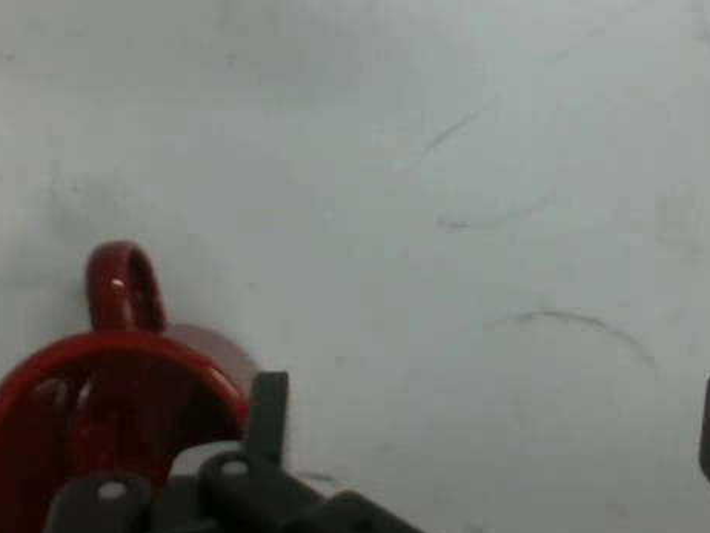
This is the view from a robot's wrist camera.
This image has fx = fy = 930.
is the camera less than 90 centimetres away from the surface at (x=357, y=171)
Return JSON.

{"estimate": true}

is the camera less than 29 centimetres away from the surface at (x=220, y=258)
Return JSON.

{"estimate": false}

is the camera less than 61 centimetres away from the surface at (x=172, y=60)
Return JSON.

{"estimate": true}

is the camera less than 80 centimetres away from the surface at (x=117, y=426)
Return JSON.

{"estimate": true}

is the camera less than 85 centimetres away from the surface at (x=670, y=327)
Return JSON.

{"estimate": true}

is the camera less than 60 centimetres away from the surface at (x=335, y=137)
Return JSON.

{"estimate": true}

